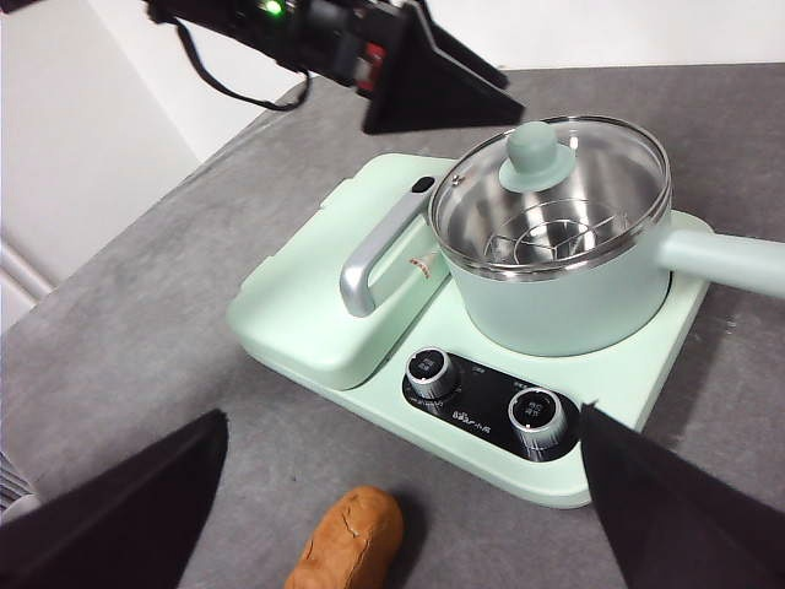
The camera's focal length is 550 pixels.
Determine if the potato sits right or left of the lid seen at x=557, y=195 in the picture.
Left.
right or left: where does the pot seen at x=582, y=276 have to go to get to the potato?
Left.
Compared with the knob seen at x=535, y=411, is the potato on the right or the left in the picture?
Left.
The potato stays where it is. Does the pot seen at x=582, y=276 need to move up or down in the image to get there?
Down.
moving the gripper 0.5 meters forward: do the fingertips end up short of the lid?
No.
